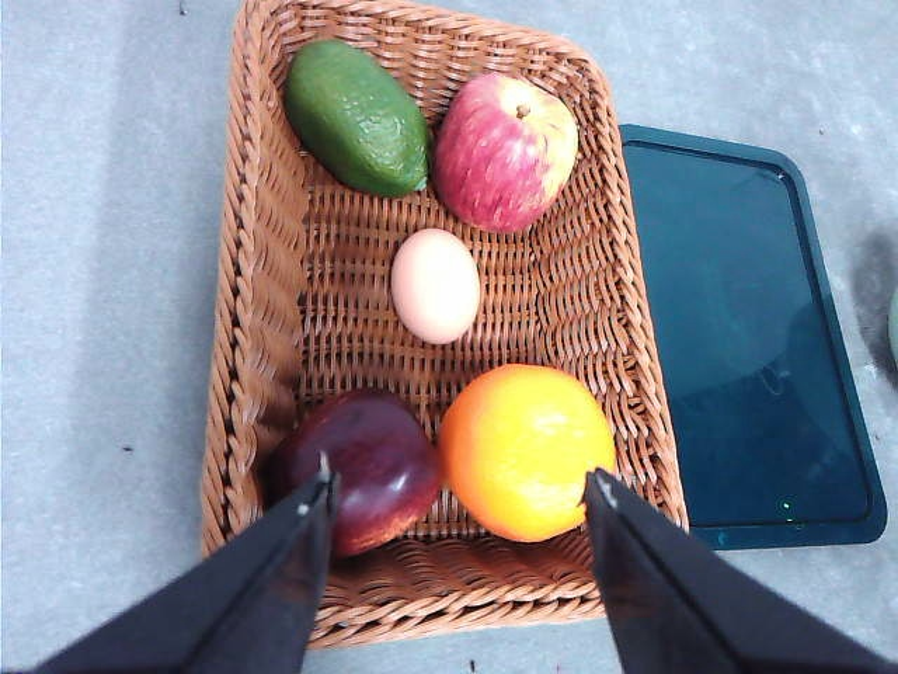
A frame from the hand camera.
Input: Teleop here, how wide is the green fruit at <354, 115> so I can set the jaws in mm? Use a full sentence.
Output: The width across the green fruit at <354, 115> works out to 55 mm.
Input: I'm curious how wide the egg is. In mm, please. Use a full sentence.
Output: The physical width of the egg comes out to 43 mm.
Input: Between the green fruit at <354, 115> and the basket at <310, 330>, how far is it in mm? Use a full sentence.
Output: The Euclidean distance from the basket at <310, 330> to the green fruit at <354, 115> measures 104 mm.
